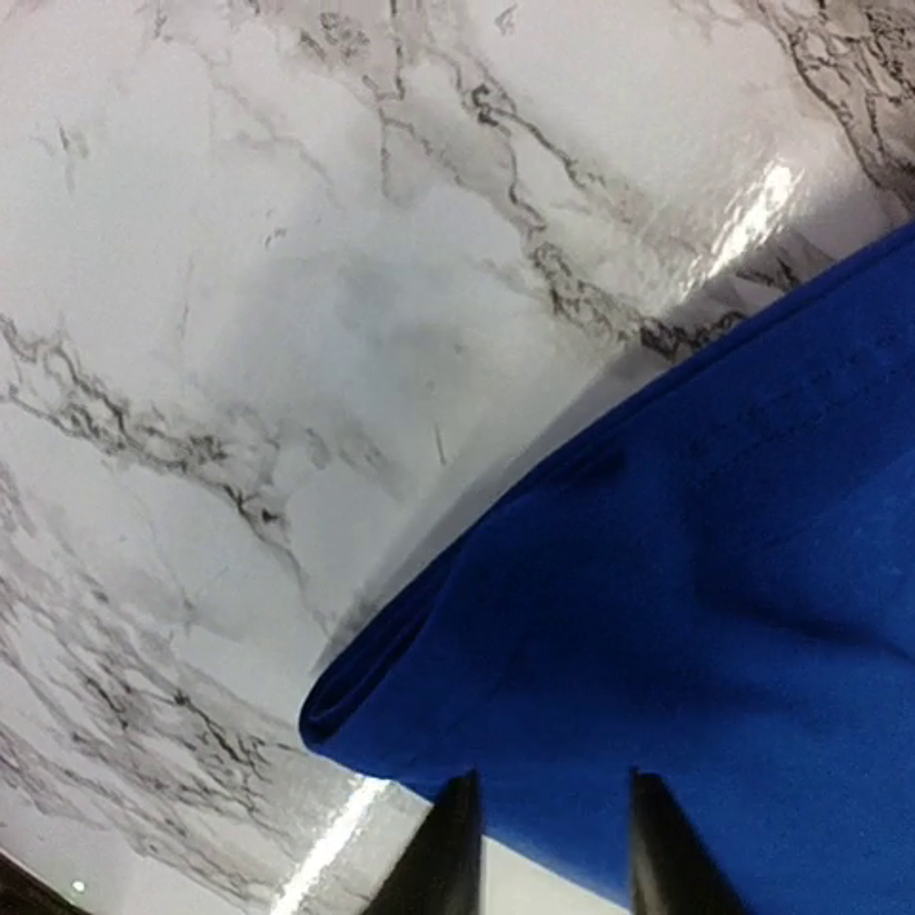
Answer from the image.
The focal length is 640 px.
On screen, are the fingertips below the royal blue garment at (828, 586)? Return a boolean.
True.
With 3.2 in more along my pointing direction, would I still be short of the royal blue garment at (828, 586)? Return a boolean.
False
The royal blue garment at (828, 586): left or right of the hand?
Right.
